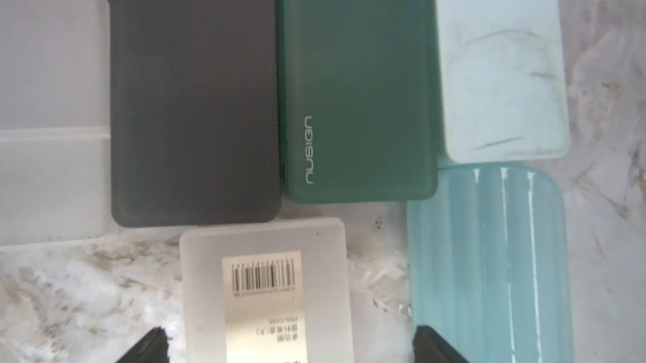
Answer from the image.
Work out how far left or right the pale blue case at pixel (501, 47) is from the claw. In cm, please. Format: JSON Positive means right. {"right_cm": 9.6}
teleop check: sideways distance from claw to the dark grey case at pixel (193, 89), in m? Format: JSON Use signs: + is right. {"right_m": -0.041}
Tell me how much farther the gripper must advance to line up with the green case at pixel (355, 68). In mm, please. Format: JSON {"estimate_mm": 66}
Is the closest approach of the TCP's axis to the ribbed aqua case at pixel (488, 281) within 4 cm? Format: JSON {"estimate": false}
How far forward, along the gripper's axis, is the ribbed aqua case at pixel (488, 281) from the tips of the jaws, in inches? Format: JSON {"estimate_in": 1.4}
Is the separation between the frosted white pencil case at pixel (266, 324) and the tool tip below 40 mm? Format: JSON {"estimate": true}
